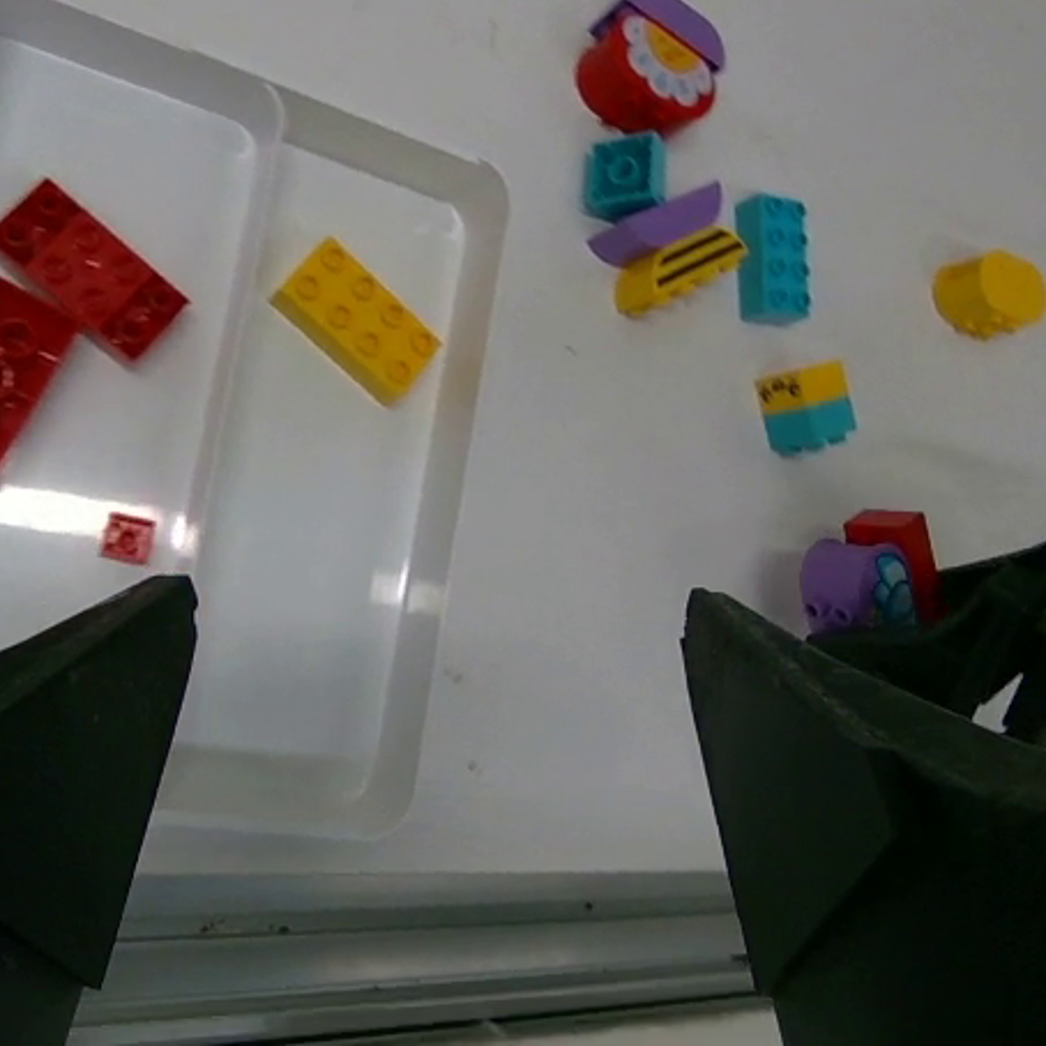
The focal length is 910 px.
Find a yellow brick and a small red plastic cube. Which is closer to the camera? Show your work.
Yellow brick: at (349, 314), depth ~ 35.5 cm
Small red plastic cube: at (876, 526), depth ~ 43.6 cm
Comparison: 35.5 < 43.6
Closer: yellow brick
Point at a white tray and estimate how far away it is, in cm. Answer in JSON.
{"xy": [302, 498], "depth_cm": 36.4}
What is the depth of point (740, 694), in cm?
11.6
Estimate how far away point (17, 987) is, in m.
0.094
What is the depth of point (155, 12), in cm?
35.3
